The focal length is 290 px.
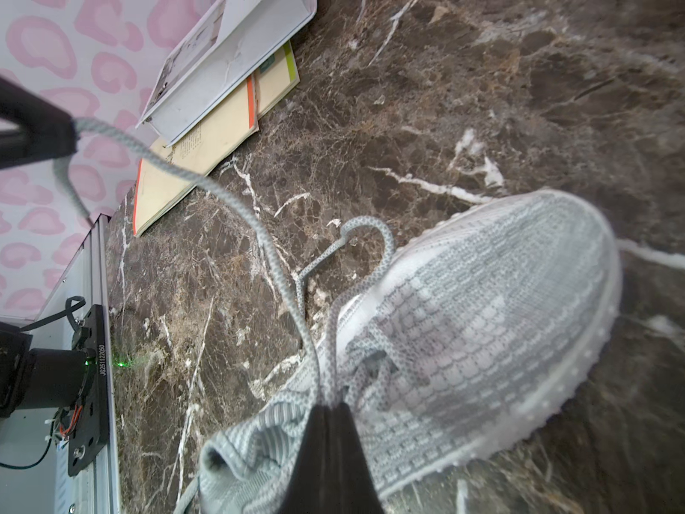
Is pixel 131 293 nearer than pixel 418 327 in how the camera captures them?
No

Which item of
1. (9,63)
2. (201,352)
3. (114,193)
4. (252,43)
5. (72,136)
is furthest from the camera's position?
(114,193)

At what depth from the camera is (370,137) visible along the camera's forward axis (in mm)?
232

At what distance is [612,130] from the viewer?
151 millimetres

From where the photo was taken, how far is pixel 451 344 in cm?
11.8

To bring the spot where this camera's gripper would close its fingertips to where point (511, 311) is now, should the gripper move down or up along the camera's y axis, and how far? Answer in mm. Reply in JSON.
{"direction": "up", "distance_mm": 31}

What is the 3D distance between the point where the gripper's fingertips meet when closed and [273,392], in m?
0.13

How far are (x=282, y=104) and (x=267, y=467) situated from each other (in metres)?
0.31

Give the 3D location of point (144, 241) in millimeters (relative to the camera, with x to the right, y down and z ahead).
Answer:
(-290, -21, 401)

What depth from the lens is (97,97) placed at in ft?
1.45

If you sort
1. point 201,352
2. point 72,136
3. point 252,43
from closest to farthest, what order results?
point 72,136 → point 201,352 → point 252,43

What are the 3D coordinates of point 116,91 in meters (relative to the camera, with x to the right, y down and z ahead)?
(-0.375, -0.256, 0.451)

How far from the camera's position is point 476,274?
126 millimetres

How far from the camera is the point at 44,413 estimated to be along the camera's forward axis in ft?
1.30

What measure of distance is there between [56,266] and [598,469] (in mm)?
806

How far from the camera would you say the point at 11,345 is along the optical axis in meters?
0.28

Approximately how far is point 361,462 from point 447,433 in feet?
0.20

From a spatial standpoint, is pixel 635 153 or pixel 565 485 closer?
pixel 565 485

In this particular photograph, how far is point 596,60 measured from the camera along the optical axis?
0.17 metres

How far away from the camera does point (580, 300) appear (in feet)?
0.36

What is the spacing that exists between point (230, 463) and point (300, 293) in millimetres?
118

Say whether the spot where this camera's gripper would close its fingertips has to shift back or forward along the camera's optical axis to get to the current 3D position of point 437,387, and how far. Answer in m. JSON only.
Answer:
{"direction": "forward", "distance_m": 0.018}

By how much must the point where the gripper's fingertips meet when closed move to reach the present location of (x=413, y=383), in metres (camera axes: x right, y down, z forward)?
(0.033, -0.005, 0.019)

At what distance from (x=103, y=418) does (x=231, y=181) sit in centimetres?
29.1

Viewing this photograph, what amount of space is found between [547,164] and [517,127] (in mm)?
29

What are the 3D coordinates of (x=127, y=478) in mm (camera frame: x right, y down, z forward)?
(-211, 202, 267)

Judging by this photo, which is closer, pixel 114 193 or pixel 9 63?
pixel 9 63
